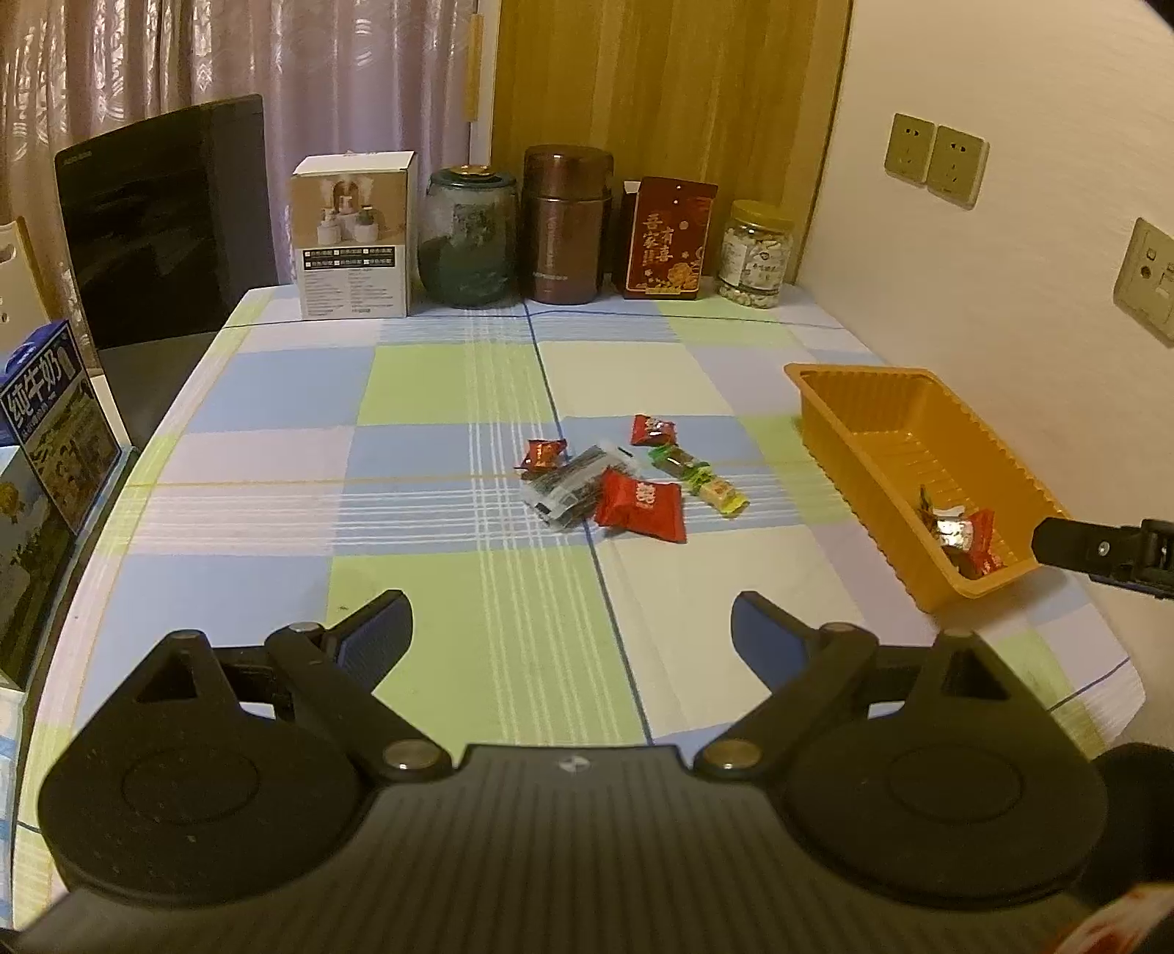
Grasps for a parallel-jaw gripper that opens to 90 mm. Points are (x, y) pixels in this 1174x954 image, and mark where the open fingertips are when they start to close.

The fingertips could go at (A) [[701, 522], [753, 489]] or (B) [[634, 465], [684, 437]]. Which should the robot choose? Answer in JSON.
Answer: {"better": "A", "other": "blocked"}

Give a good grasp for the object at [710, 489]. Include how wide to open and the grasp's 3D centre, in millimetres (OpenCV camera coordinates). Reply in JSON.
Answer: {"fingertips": [[660, 487], [703, 455]], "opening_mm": 61, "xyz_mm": [89, 4, 436]}

